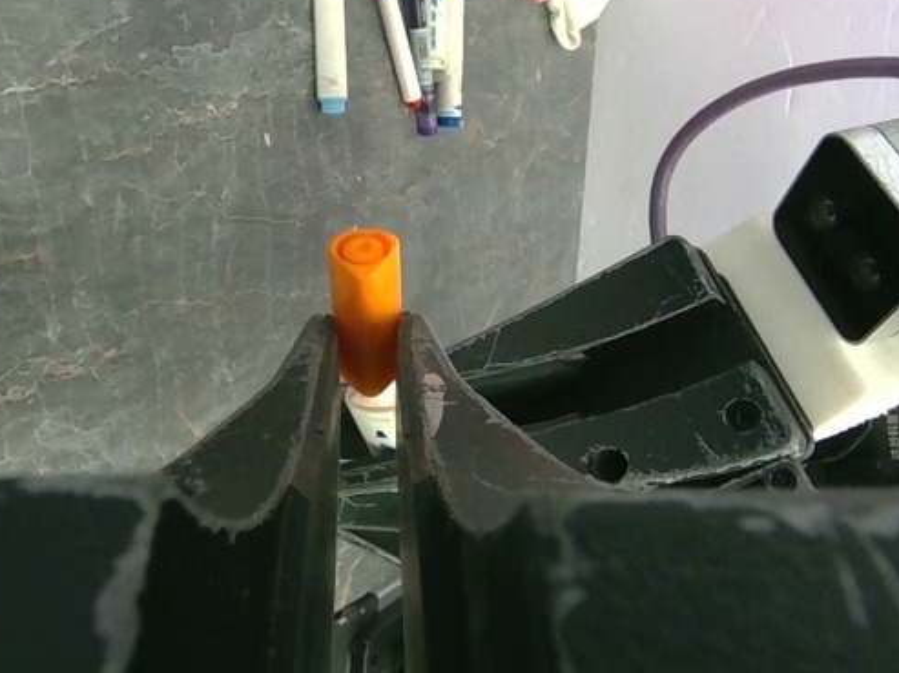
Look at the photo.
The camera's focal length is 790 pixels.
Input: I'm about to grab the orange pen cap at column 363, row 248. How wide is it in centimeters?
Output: about 1.2 cm
